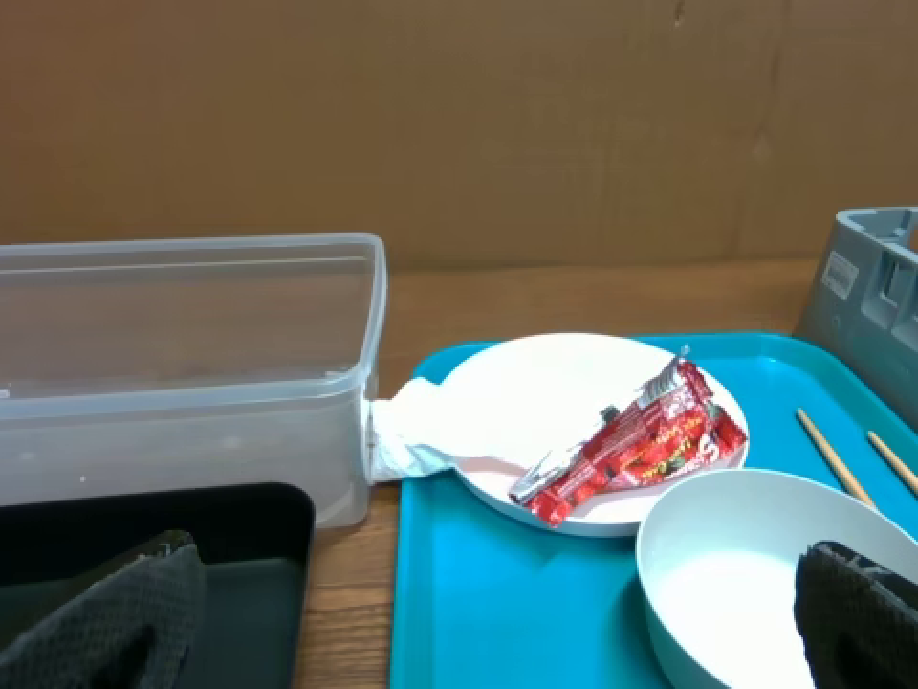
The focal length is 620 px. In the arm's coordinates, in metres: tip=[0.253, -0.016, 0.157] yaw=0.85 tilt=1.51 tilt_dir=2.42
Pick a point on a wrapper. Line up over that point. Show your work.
Wrapper: pixel (633, 444)
Where the gripper would land: below the picture
Offset right in the picture ≈ 0.073 m
Offset up in the picture ≈ 0.202 m
Picture right, in the arm's axes = (cos(yaw), sin(yaw)) = (cos(0.85), sin(0.85)) = (0.660, 0.751)
Picture up, in the arm's axes = (-sin(yaw), cos(yaw)) = (-0.751, 0.660)
Move = offset right × picture right + offset up × picture up = 0.073 × (0.660, 0.751) + 0.202 × (-0.751, 0.660) = (-0.104, 0.188) m
New position = tip + move = (0.253, -0.016) + (-0.104, 0.188) = (0.149, 0.172) m
Length of the move = √((-0.104)² + 0.188²) = 0.215 m
Already lined up (within 0.02 m)? 0.215 ≥ 0.02, so no
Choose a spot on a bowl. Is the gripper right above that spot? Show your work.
Bowl: pixel (752, 573)
Where the gripper would land: below the picture
Offset right in the picture ≈ 0.118 m
Offset up in the picture ≈ 0.131 m
Picture right, in the arm's axes = (cos(yaw), sin(yaw)) = (cos(0.85), sin(0.85)) = (0.660, 0.751)
Picture up, in the arm's axes = (-sin(yaw), cos(yaw)) = (-0.751, 0.660)
Move = offset right × picture right + offset up × picture up = 0.118 × (0.660, 0.751) + 0.131 × (-0.751, 0.660) = (-0.021, 0.175) m
New position = tip + move = (0.253, -0.016) + (-0.021, 0.175) = (0.232, 0.159) m
Length of the move = √((-0.021)² + 0.175²) = 0.176 m
Lined up (within 0.02 m)? 0.176 ≥ 0.02, so no
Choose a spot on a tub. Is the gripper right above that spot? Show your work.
Tub: pixel (140, 364)
Where the gripper would land: below the picture
Offset right in the picture ≈ -0.255 m
Offset up in the picture ≈ 0.303 m
Picture right, in the arm's axes = (cos(yaw), sin(yaw)) = (cos(0.85), sin(0.85)) = (0.660, 0.751)
Picture up, in the arm's axes = (-sin(yaw), cos(yaw)) = (-0.751, 0.660)
Move = offset right × picture right + offset up × picture up = -0.255 × (0.660, 0.751) + 0.303 × (-0.751, 0.660) = (-0.396, 0.008) m
New position = tip + move = (0.253, -0.016) + (-0.396, 0.008) = (-0.143, -0.008) m
Length of the move = √((-0.396)² + 0.008²) = 0.396 m
Lined up (within 0.02 m)? 0.396 ≥ 0.02, so no
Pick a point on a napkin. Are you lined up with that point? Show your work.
Napkin: pixel (415, 431)
Where the gripper would land: below the picture
Offset right in the picture ≈ -0.044 m
Offset up in the picture ≈ 0.194 m
Picture right, in the arm's axes = (cos(yaw), sin(yaw)) = (cos(0.85), sin(0.85)) = (0.660, 0.751)
Picture up, in the arm's axes = (-sin(yaw), cos(yaw)) = (-0.751, 0.660)
Move = offset right × picture right + offset up × picture up = -0.044 × (0.660, 0.751) + 0.194 × (-0.751, 0.660) = (-0.175, 0.095) m
New position = tip + move = (0.253, -0.016) + (-0.175, 0.095) = (0.078, 0.079) m
Length of the move = √((-0.175)² + 0.095²) = 0.199 m
Lined up (within 0.02 m)? 0.199 ≥ 0.02, so no
